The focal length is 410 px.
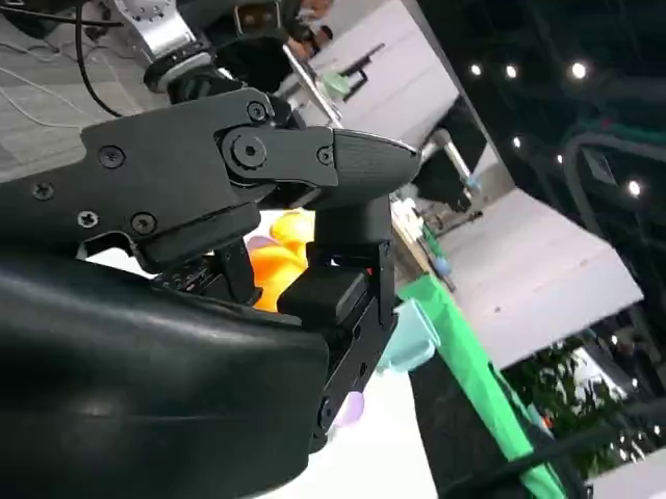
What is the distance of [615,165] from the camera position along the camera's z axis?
11.754ft

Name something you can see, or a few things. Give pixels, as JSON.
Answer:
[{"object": "bread", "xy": [276, 254]}]

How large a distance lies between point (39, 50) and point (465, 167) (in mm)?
2310

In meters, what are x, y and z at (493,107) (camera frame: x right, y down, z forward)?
(1.783, -1.623, 4.506)

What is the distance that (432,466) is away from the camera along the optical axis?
817 millimetres

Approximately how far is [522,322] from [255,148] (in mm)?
2777

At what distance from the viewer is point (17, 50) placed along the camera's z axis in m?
1.594

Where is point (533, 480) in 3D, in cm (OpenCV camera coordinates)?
(34.5, 39.3, 69.5)

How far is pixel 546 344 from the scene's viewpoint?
2.579 meters

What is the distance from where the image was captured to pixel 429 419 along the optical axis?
895mm

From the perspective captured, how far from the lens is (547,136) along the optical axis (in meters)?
4.223

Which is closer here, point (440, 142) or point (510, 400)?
point (510, 400)

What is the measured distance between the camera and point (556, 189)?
469.0 cm

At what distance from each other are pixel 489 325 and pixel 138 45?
100.25 inches

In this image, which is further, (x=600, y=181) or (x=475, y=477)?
(x=600, y=181)

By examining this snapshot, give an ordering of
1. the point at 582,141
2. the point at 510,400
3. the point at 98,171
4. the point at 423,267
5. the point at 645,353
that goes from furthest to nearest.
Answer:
the point at 645,353
the point at 582,141
the point at 423,267
the point at 510,400
the point at 98,171

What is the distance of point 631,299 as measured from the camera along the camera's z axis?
2429 millimetres

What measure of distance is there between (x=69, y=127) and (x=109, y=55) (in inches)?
32.07
